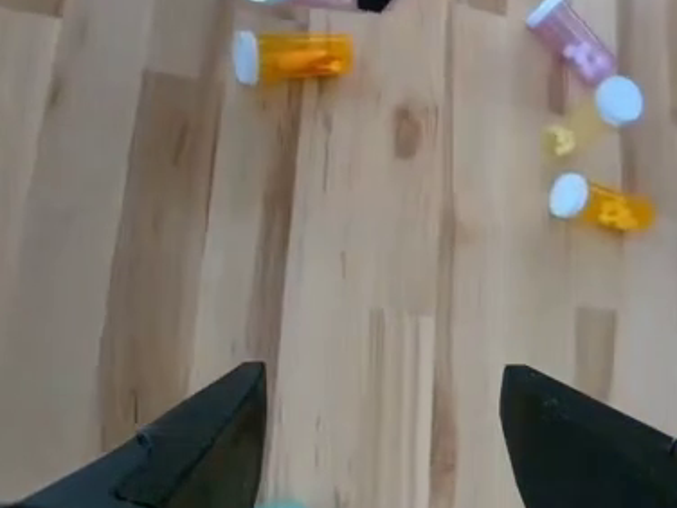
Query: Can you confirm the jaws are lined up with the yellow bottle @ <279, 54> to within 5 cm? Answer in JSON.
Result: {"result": false}
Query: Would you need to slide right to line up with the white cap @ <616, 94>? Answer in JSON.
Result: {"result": true}
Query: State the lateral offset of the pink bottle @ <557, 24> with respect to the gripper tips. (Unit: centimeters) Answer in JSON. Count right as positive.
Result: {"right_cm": 13.1}
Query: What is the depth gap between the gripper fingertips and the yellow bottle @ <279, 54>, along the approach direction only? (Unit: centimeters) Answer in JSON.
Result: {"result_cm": 24.5}
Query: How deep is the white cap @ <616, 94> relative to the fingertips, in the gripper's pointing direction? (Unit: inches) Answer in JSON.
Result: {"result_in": 9.8}
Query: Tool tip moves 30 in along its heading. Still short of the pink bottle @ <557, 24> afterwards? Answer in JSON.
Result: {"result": false}
